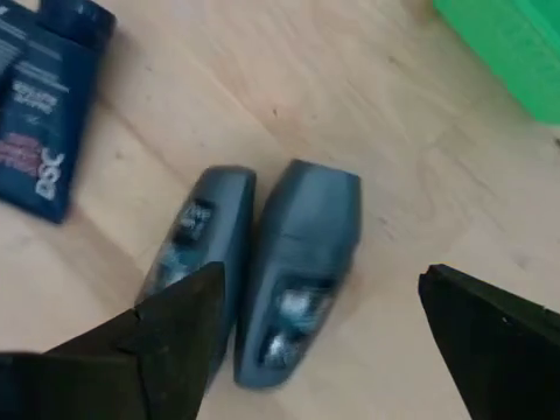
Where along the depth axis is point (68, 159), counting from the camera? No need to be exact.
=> ~7 in
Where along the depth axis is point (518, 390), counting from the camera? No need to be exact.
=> ~3 in
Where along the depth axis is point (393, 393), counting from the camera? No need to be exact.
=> ~7 in
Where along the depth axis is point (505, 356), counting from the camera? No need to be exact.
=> ~3 in
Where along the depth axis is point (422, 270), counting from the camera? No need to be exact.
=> ~7 in
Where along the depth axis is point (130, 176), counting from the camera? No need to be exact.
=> ~7 in
